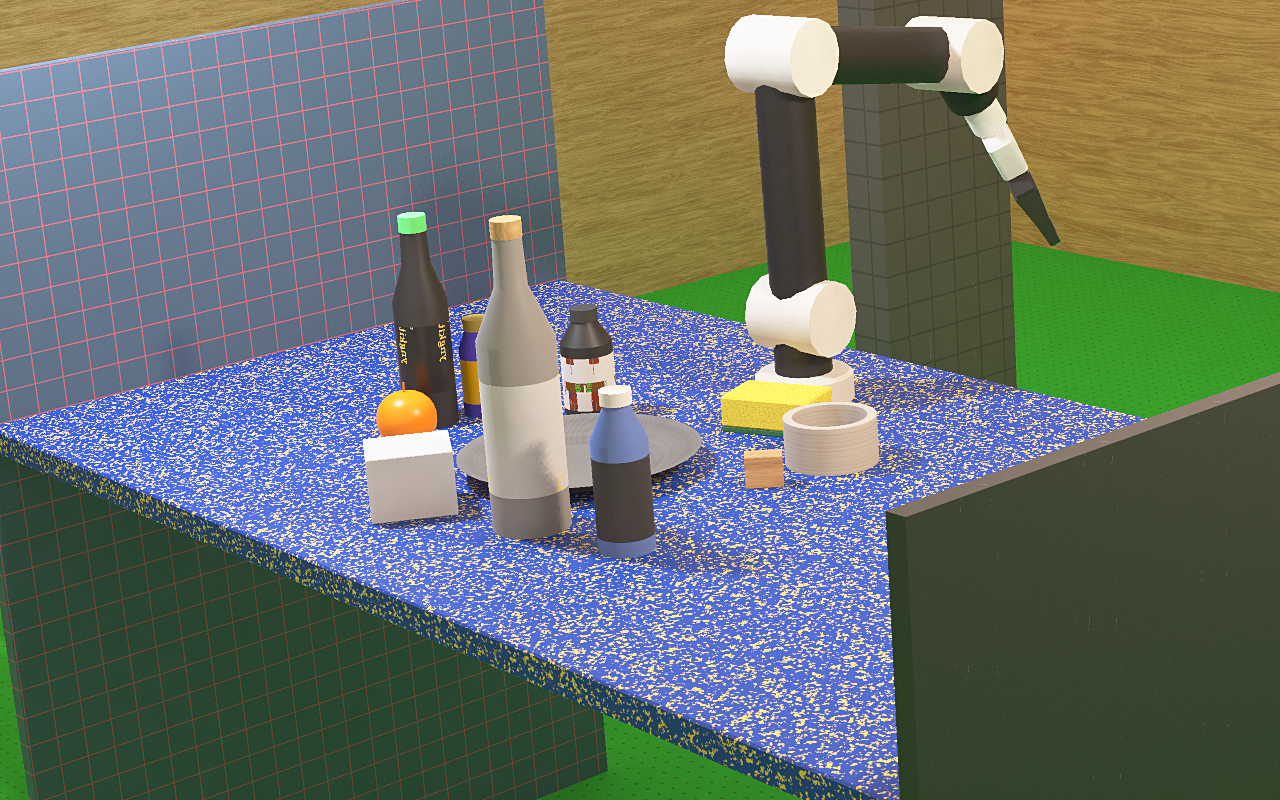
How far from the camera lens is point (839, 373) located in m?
2.893

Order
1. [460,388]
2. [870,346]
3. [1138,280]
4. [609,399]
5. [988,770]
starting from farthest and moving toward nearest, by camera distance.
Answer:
[1138,280] > [870,346] > [460,388] > [609,399] > [988,770]

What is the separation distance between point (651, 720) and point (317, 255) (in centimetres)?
127.9

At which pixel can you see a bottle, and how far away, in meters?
(520, 399), 2.519 meters

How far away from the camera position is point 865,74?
287.2cm

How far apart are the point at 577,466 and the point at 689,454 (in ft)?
0.398

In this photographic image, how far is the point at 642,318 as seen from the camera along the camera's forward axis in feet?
10.876

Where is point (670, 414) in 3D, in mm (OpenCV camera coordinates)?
(33, 16, 2916)

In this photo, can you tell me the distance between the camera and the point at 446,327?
9.552 ft

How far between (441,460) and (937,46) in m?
0.747

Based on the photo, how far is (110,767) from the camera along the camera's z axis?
324.2cm

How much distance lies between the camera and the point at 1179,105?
6009mm

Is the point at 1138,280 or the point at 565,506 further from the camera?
the point at 1138,280

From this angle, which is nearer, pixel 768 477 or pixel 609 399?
pixel 609 399

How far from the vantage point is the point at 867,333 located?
3968mm

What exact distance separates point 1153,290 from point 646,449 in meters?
3.710

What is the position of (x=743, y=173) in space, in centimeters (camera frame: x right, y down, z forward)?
(24.5, -53.6, 641.8)

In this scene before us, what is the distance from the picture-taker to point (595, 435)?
2.470m
